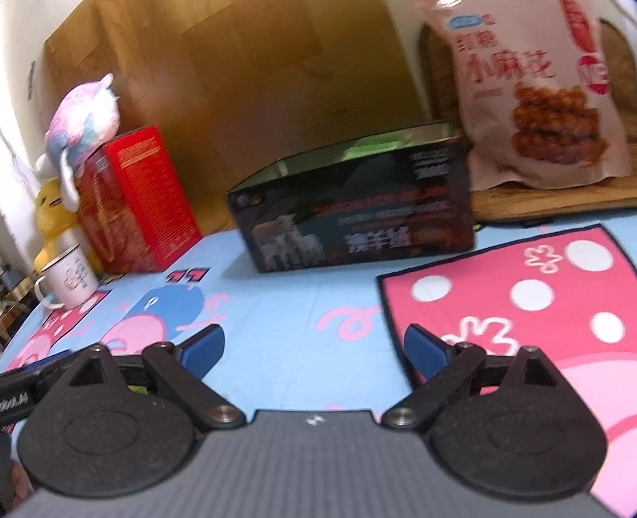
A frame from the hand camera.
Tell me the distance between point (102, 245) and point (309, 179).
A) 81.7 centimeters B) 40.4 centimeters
B)
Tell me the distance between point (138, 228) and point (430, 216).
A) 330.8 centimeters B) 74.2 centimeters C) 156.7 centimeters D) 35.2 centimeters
D)
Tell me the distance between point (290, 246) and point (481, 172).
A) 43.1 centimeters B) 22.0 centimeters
B)
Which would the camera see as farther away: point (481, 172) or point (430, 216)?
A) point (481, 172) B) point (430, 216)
A)
